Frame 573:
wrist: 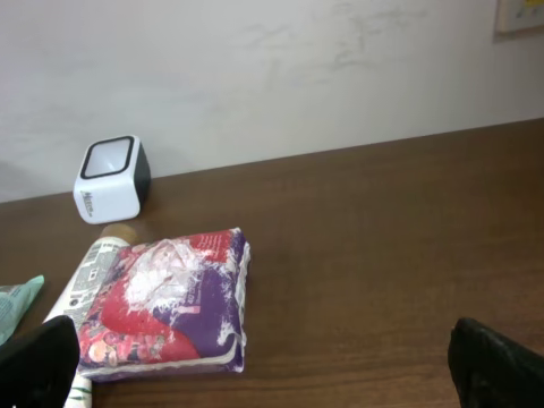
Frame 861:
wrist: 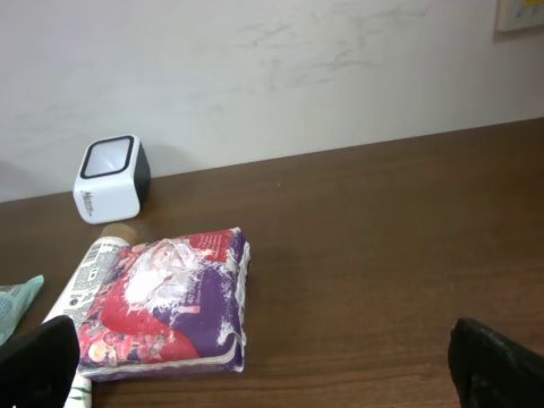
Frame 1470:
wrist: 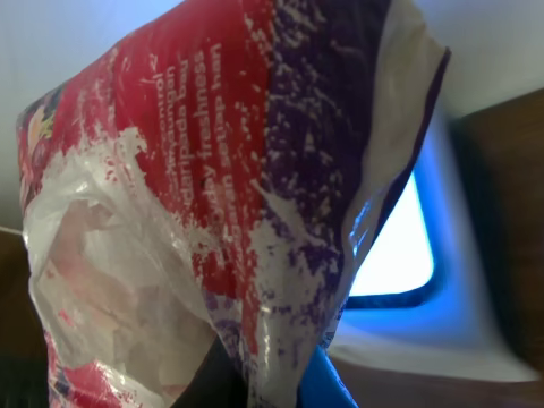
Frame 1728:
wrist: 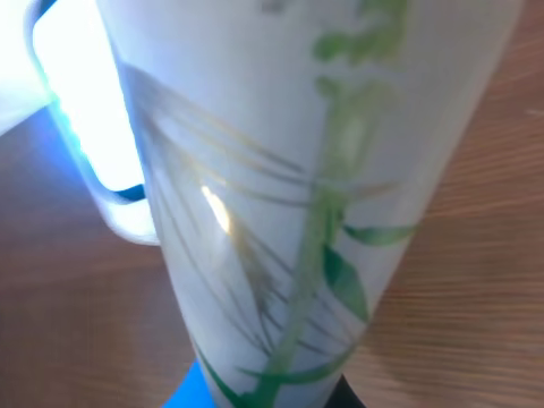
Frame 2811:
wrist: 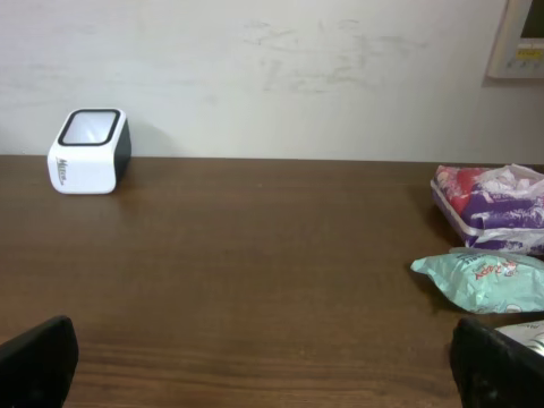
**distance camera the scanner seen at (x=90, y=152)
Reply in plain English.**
The camera is 19.2 in from the scanner seen at (x=90, y=152).

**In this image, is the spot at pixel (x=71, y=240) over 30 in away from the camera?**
No

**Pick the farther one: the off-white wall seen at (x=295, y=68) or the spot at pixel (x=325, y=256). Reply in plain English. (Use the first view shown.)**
The off-white wall seen at (x=295, y=68) is further away.

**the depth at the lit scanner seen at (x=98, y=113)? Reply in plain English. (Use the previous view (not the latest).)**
About 5.7 in from the camera.

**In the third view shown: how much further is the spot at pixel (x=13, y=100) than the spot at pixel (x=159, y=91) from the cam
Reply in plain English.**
Roughly 7.9 in farther from the camera.

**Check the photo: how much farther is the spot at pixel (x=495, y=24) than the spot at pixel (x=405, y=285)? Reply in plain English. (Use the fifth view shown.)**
About 6.9 in further away.

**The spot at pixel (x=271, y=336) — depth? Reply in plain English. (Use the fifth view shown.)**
Depth: 12.1 in.

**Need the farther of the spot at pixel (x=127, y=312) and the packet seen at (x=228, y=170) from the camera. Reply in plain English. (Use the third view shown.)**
The spot at pixel (x=127, y=312) is the more distant one.

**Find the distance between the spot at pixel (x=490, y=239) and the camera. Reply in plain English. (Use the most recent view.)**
15.5 in or so.

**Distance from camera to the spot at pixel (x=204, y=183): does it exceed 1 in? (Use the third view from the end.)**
Yes

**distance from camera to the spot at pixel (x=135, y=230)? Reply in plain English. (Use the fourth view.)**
I'd estimate 6.2 in.

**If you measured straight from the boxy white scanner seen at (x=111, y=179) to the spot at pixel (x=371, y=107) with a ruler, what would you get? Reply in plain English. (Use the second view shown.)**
Roughly 16.0 in.

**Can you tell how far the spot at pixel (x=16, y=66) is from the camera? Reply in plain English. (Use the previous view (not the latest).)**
That's 10.1 in.

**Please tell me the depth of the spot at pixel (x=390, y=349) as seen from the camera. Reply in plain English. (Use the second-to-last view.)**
Somewhere near 6.4 in.

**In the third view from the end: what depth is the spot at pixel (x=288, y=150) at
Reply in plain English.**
That's 2.3 in.

